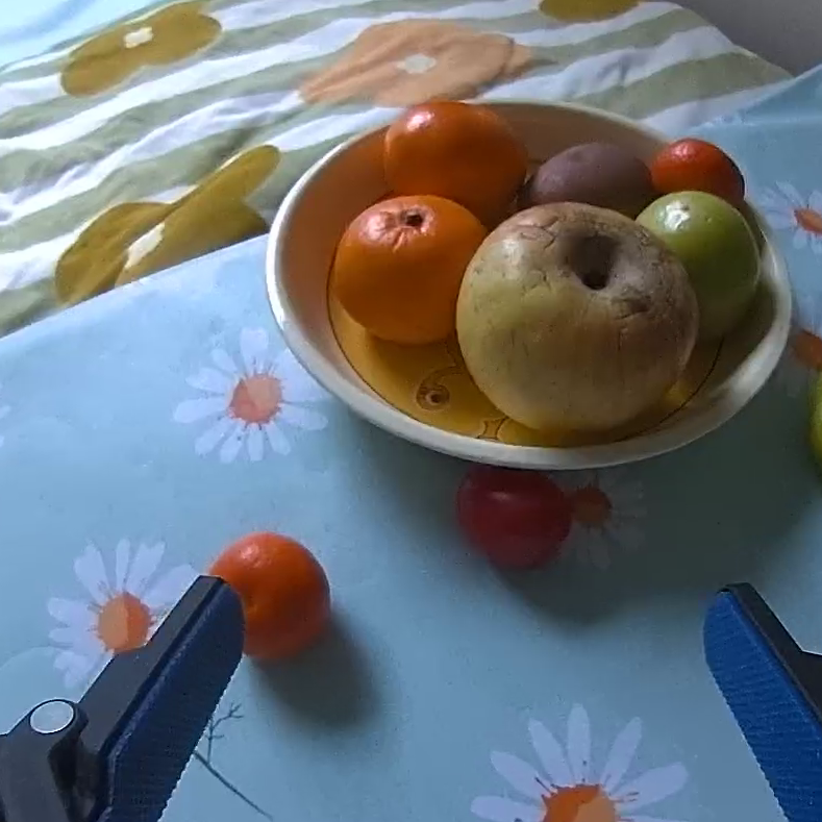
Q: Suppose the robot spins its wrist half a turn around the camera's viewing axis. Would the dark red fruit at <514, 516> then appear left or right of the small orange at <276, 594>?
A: left
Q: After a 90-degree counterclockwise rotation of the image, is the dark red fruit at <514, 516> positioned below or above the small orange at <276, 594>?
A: above
